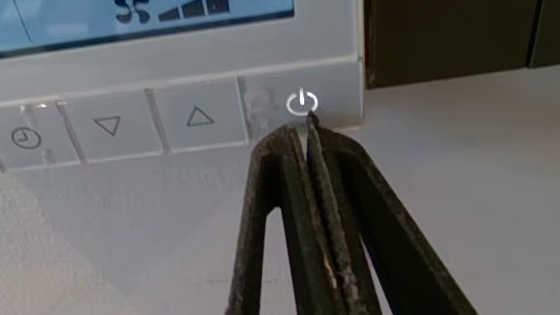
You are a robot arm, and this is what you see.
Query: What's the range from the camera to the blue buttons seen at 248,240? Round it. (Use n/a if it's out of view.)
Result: n/a
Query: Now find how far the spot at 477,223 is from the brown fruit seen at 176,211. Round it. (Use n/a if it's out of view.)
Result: n/a
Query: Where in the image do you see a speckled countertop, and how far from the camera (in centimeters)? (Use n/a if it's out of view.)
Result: n/a
